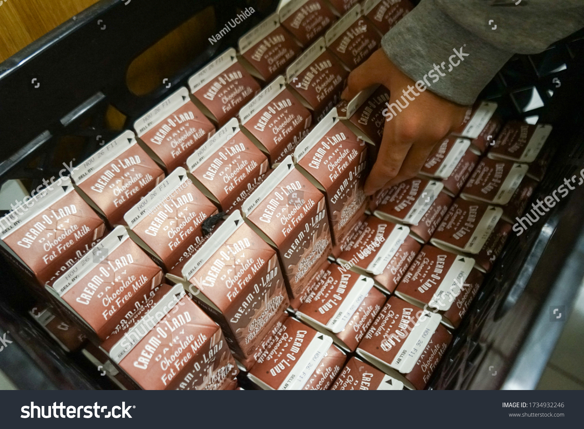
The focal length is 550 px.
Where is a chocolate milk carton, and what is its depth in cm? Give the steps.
Pixel: (239, 285)
Opposite edges: (224, 223), (254, 362)
Size in pixels = sqrt((254 - 224)^2 + (362 - 223)^2) = 142 px
Physical size ≈ 9.8 cm
Distance = focal length * physical size / size in pixels = 550 * 9.8 / 142 = 38.0 cm
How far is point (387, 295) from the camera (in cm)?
46.9
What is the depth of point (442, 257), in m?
0.479
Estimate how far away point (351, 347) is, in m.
0.440
